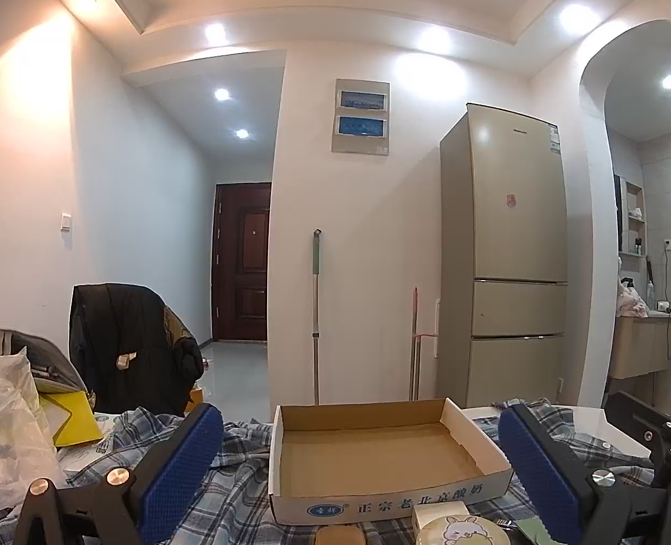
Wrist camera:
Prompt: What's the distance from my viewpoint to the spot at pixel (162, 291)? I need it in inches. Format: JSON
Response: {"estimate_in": 114.0}

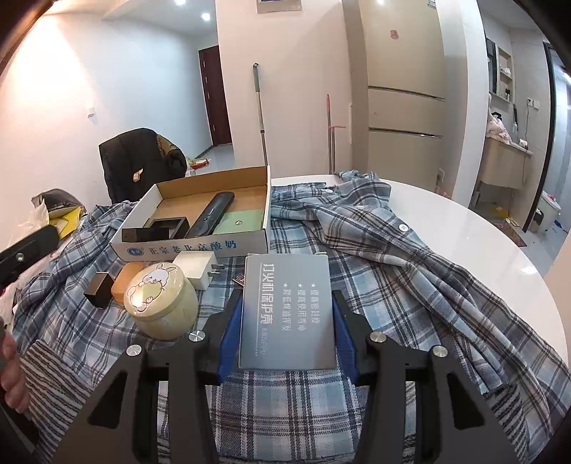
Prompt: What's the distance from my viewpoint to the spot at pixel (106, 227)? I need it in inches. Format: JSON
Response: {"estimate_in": 13.1}

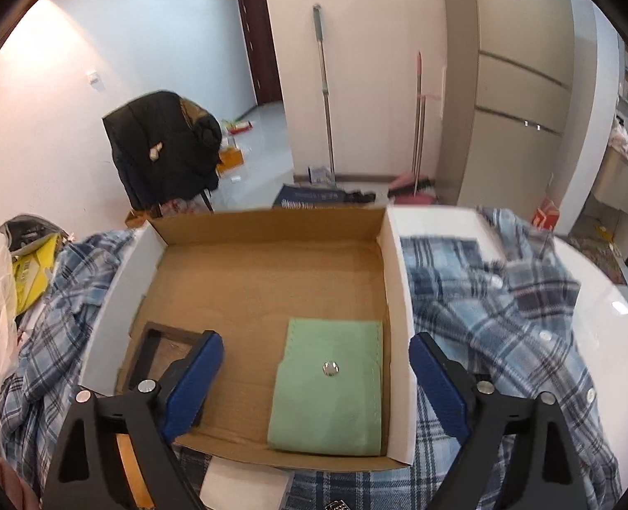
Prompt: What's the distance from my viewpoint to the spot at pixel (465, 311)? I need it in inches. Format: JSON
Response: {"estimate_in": 6.5}

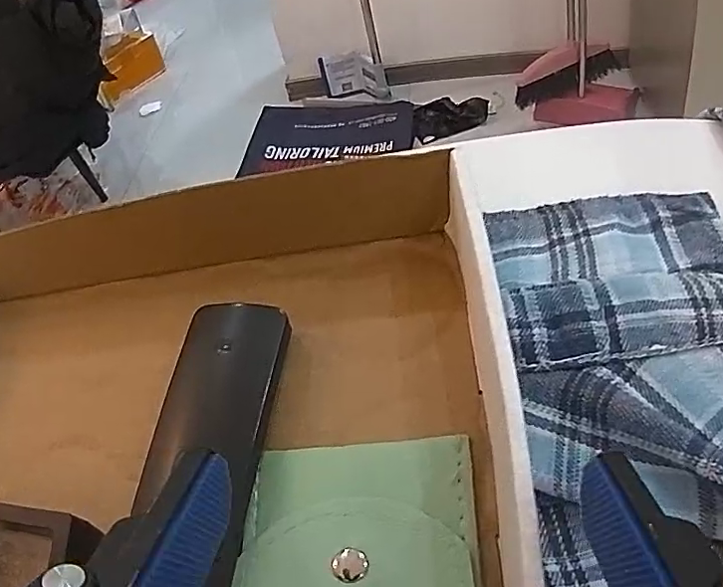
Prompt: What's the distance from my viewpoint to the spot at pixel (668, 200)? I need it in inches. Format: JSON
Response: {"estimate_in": 8.7}

